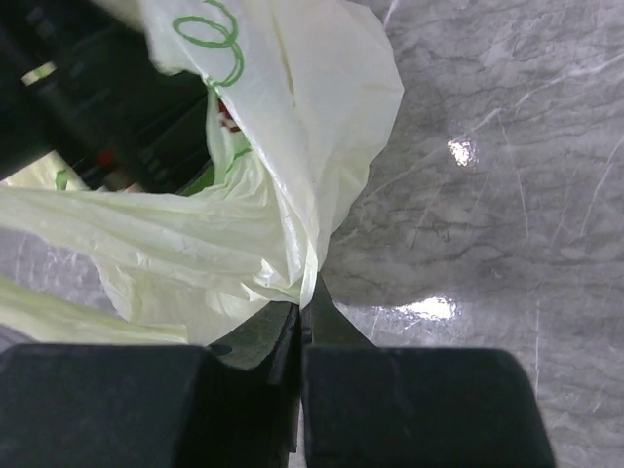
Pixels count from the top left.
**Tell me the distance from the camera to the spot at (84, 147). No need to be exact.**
15 cm.

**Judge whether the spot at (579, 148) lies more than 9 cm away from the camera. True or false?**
True.

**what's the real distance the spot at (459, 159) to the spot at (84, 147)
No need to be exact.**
18 cm.

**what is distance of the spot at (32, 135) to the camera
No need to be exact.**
15 cm.

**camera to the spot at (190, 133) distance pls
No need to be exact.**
17 cm.

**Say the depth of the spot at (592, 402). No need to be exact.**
18 cm.

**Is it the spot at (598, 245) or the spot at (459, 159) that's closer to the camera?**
The spot at (598, 245).

